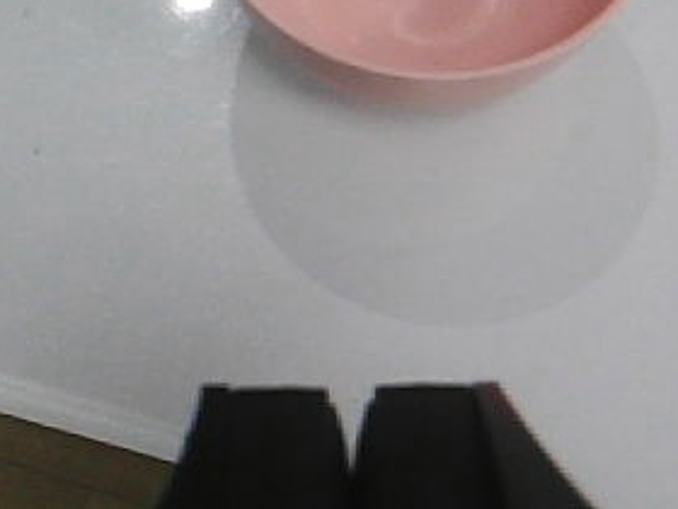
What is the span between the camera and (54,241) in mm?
361

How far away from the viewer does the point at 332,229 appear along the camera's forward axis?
0.37 m

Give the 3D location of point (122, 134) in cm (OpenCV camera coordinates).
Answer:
(-6.9, -3.8, 37.4)

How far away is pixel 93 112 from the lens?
0.38m

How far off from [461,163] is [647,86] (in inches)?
2.70

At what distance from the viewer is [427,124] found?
1.246 feet

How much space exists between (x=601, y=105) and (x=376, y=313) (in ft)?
0.34

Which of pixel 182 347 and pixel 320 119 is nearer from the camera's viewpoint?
pixel 182 347

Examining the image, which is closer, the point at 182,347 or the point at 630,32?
the point at 182,347

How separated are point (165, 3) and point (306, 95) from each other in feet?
0.19

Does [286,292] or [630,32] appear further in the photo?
[630,32]

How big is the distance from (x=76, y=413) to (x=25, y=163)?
8.0cm

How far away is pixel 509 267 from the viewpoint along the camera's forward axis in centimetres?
36.3

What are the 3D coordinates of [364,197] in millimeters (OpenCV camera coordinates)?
(8, -18, 370)

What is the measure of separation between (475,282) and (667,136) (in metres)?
0.08

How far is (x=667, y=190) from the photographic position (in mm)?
374

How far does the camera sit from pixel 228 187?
36.9 cm

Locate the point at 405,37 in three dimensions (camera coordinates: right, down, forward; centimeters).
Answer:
(2.1, -6.9, 37.8)

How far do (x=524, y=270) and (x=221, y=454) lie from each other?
27.2cm

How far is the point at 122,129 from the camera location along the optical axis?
375 mm

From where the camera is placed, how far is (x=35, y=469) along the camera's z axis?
1118 mm
